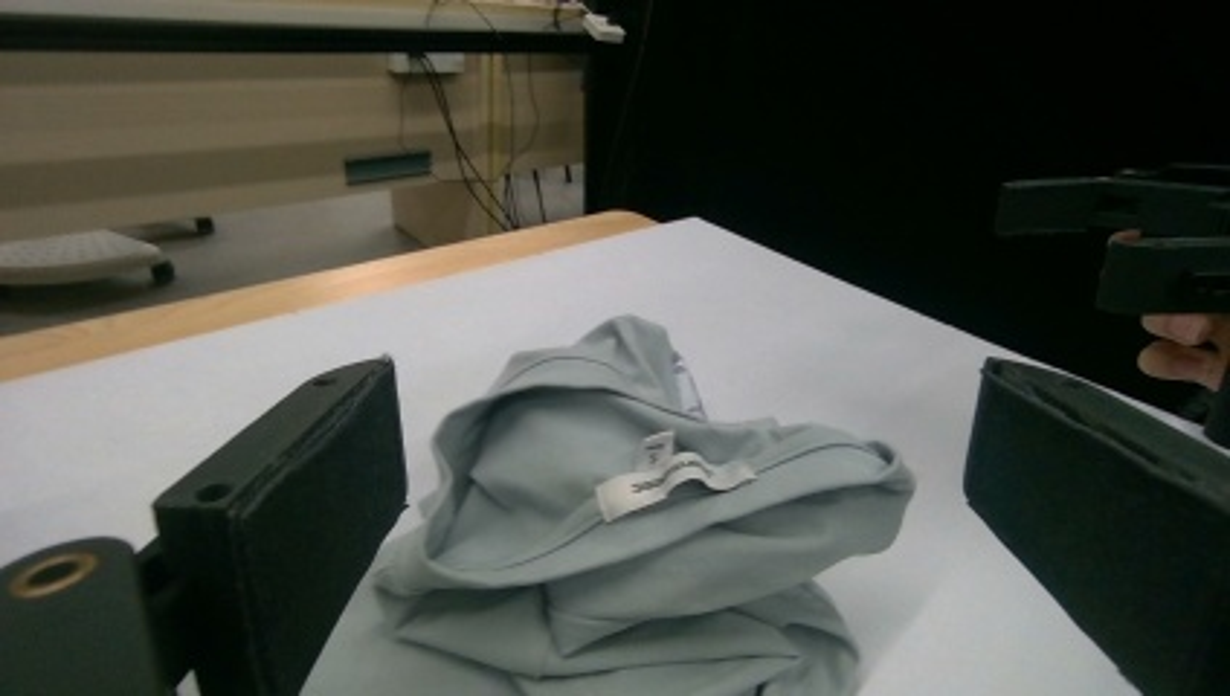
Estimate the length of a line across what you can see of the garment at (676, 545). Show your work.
Actual span ≈ 15.7 cm
Edges: (433, 441), (838, 615)
Span in the image = √((838 − 433)² + (615 − 441)²) = 441 px
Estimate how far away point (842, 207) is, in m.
0.884
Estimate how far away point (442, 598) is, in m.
0.221
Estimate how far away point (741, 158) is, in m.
1.013
